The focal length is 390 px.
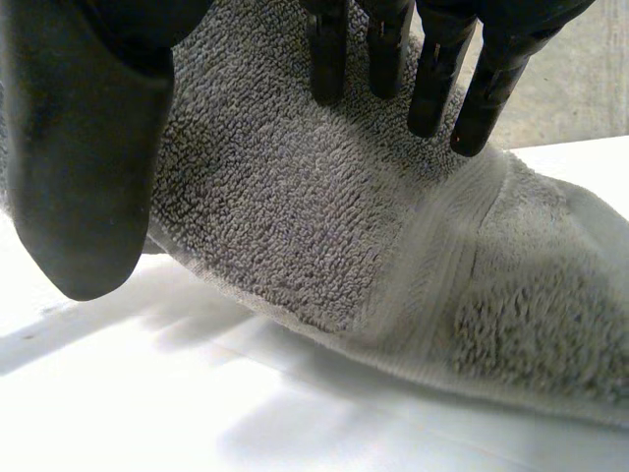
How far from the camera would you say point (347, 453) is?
6.20 inches

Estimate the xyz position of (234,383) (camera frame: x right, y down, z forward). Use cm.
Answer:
(-4.0, 7.9, 20.2)

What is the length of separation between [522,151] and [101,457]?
22.72 inches

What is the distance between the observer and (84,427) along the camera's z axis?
0.626ft

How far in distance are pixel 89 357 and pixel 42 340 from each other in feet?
0.168

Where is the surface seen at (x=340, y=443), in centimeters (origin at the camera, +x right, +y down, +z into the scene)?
(1.2, 8.9, 16.2)

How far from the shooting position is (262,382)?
0.654 ft

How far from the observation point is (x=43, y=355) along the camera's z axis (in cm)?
24.7

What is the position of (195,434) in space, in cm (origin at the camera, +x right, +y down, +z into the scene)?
(-5.3, 9.3, 17.7)

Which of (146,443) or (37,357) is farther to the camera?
(37,357)

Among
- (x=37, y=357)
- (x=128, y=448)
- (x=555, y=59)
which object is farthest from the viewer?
(x=555, y=59)

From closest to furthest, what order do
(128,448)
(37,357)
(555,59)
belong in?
(128,448) < (37,357) < (555,59)

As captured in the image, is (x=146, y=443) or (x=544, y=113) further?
(x=544, y=113)

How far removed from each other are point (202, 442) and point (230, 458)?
0.017 meters

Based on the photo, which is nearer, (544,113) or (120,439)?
(120,439)

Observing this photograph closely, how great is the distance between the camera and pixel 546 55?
506mm

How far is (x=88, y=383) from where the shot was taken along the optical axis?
0.218 metres

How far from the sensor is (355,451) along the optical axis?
15.8 centimetres

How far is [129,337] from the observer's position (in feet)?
0.822

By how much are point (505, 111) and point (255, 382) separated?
1.771 feet

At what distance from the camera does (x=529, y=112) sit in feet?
1.778

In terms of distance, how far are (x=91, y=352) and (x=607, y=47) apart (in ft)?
2.041
